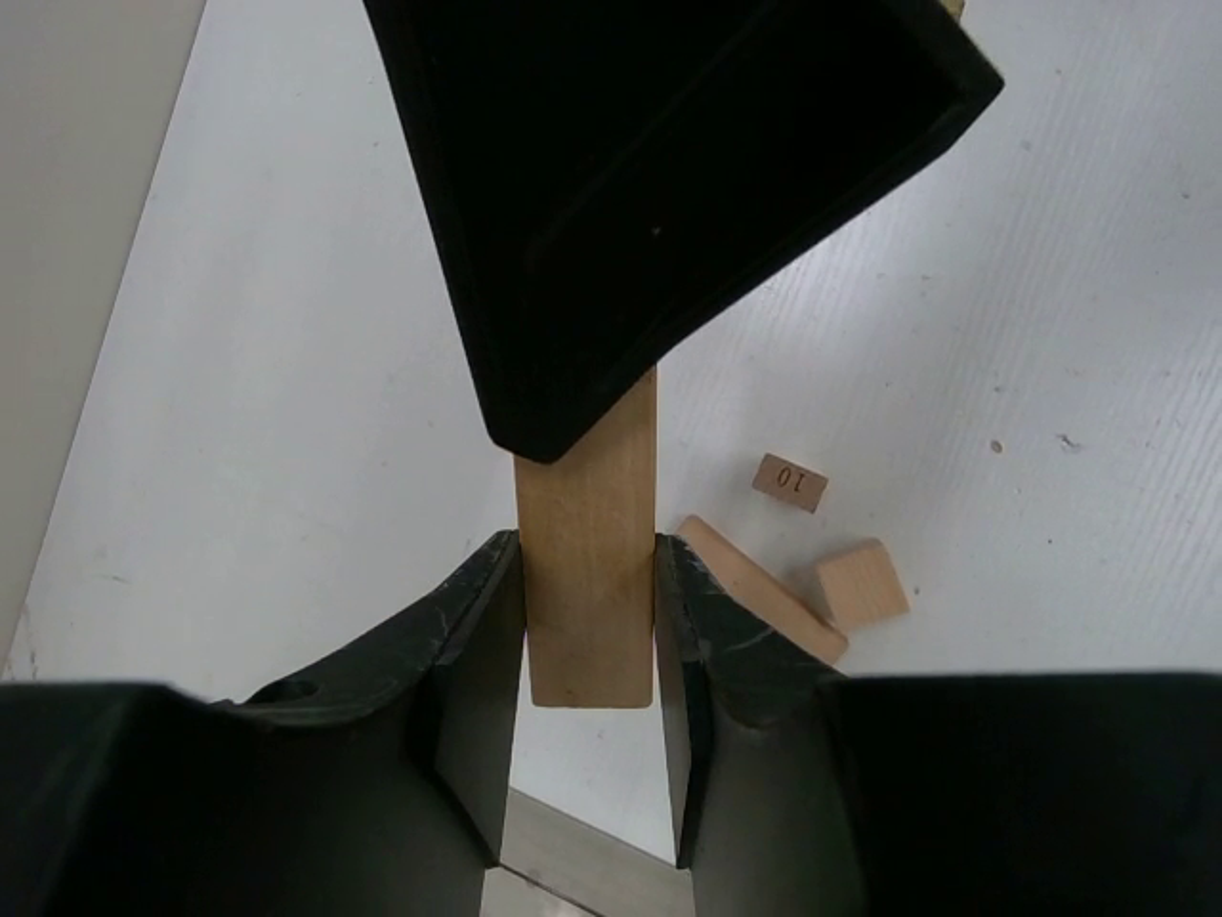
<question>Can I get the width of the cube? [mm]</question>
<answer>30 millimeters</answer>
<question>the tan wood plank vs the cube, which is further away</question>
<answer>the cube</answer>
